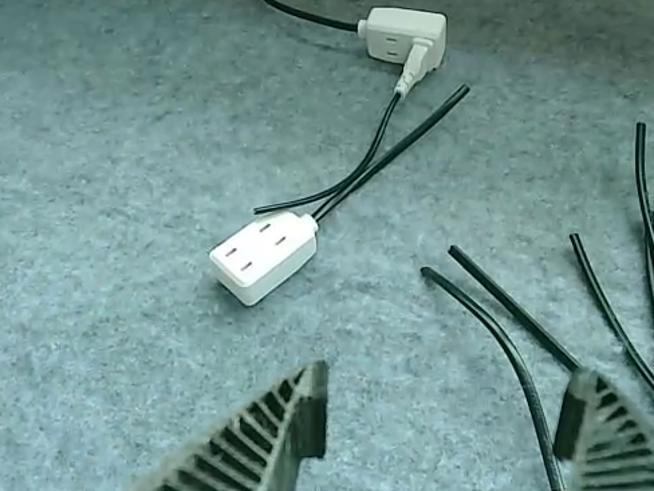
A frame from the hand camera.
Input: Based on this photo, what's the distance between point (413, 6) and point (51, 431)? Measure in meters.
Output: Around 0.348 m
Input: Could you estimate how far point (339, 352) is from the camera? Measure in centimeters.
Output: Around 28.8 cm
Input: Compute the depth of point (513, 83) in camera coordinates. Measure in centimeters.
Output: Around 37.7 cm
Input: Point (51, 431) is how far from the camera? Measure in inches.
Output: Around 11.2 in
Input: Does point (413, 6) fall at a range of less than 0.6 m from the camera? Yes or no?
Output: Yes
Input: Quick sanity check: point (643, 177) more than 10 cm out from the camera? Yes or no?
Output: Yes
